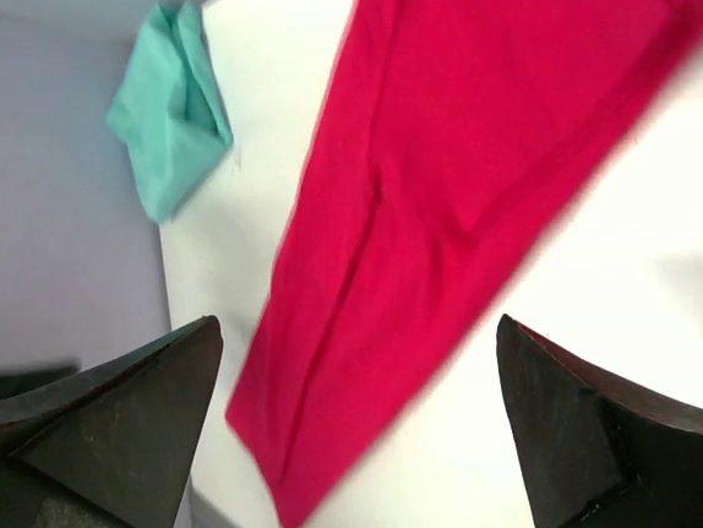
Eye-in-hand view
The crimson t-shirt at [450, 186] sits 332 mm from the camera.
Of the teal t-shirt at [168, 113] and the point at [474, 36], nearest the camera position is the point at [474, 36].
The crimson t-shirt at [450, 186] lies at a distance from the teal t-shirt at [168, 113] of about 376 mm.
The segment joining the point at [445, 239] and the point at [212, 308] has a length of 403 mm.
